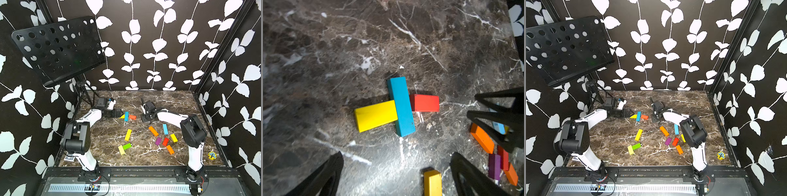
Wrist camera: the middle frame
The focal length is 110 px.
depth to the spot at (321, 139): 0.141 m
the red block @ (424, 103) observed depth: 0.202 m
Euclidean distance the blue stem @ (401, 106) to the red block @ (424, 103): 0.050 m
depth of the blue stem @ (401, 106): 0.179 m
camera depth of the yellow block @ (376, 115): 0.160 m
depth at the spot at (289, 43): 0.133 m
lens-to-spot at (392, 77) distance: 0.193 m
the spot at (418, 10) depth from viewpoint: 0.235 m
